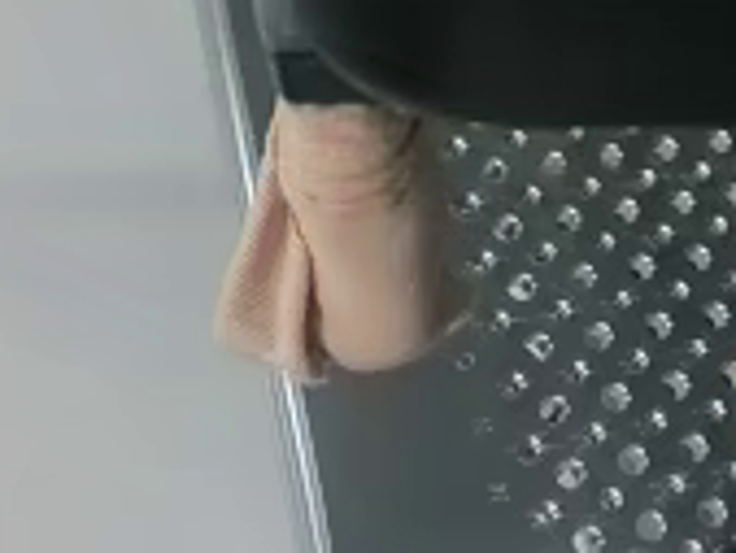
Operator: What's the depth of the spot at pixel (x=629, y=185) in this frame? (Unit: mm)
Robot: 423mm
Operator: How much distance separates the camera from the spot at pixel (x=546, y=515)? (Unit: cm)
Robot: 38.2cm
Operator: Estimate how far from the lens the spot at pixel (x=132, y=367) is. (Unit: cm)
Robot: 40.2cm
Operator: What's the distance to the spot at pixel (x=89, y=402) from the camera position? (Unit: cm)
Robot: 39.7cm
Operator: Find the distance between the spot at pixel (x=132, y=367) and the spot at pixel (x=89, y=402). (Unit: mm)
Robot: 15mm
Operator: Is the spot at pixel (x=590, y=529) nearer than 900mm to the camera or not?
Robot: Yes
